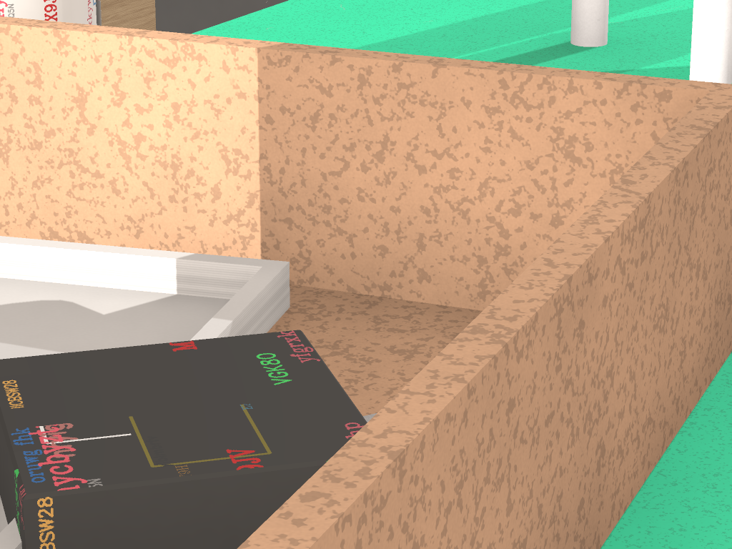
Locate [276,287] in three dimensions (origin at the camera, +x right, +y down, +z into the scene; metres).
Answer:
(-0.026, 0.004, 0.589)

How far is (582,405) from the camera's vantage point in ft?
1.42

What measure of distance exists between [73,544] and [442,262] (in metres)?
0.20

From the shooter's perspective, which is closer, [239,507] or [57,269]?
[239,507]

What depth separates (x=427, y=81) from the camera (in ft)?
1.92

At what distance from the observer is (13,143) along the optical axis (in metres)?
0.65

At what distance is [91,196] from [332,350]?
0.11m

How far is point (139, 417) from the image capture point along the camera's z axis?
45.5 cm

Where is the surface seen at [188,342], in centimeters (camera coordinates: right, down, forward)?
(-4.3, 1.7, 49.8)

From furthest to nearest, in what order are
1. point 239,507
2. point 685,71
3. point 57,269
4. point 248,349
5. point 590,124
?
point 685,71, point 57,269, point 590,124, point 248,349, point 239,507

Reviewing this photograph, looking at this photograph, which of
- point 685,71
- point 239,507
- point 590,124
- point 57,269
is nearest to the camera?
point 239,507

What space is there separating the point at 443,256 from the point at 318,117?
0.06 metres

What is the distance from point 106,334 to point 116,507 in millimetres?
156

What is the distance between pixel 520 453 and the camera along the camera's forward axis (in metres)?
0.39

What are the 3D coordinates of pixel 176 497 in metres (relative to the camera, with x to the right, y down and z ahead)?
(-0.039, 0.046, 0.426)

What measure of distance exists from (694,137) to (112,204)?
0.675 ft

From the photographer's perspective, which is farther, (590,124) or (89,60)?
(89,60)

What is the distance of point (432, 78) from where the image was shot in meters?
0.58

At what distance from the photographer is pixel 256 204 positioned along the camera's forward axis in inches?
24.39

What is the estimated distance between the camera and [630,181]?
0.47 m

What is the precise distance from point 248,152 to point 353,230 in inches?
1.56

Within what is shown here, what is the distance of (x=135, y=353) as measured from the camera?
49.2cm

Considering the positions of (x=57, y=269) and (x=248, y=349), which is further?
(x=57, y=269)
